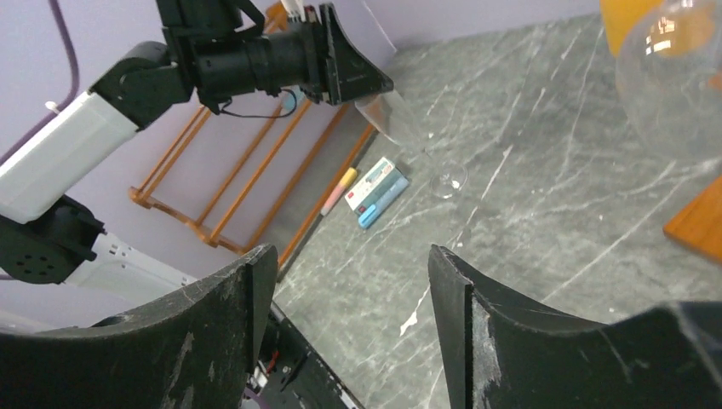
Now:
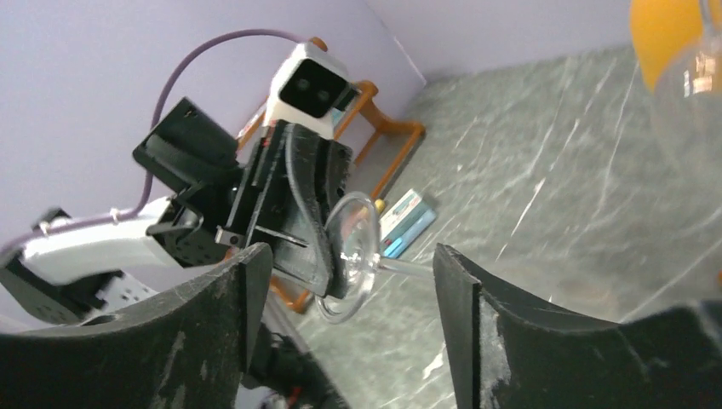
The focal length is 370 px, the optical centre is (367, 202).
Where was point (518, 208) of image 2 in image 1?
[487, 173]
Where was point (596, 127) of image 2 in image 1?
[561, 94]
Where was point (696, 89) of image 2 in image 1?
[656, 52]
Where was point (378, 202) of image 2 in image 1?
[350, 171]
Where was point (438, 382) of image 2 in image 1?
[413, 337]
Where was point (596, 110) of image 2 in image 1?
[561, 78]
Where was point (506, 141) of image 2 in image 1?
[476, 109]
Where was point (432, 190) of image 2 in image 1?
[405, 157]
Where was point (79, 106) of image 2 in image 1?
[24, 68]
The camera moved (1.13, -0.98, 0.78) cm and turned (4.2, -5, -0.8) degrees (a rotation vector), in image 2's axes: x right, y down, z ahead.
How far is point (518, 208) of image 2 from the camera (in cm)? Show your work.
In image 1: (487, 173)
Lens distortion: small
Corrected for the turn = (487, 173) rotated by (-4.2, 5, 0.8) degrees = (524, 202)
Parallax in x = 524 − 518 = 6 px, too small to triangulate
Depth ≈ 54.3 cm
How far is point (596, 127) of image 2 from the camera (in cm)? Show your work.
In image 1: (561, 94)
Lens distortion: small
Corrected for the turn = (561, 94) rotated by (-4.2, 5, 0.8) degrees = (601, 121)
Parallax in y = 121 − 127 = -6 px, too small to triangulate
Depth ≈ 52.9 cm
